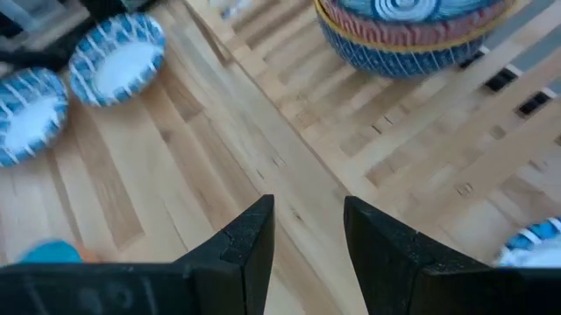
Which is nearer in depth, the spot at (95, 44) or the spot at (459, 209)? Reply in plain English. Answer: That would be the spot at (459, 209).
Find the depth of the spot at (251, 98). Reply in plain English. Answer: Around 44.9 cm.
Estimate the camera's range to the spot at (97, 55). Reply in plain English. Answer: 52.9 cm from the camera.
